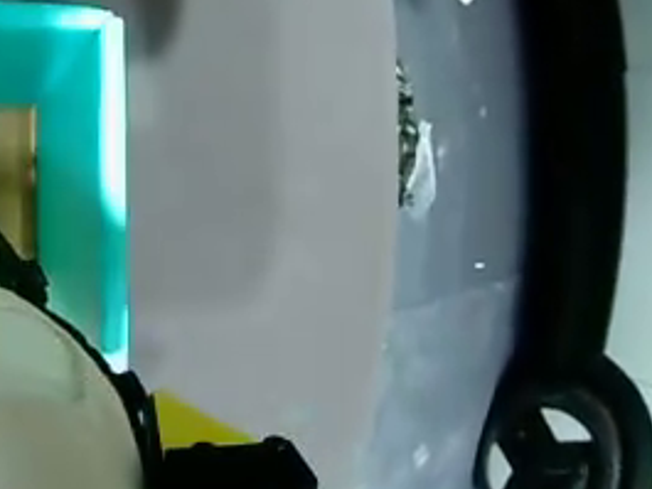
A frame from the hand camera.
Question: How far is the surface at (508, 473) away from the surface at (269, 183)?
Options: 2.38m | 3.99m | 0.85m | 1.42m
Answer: 2.38m

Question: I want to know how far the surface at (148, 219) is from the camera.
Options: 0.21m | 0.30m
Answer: 0.30m

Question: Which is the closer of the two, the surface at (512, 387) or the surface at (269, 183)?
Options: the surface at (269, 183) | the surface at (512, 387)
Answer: the surface at (269, 183)

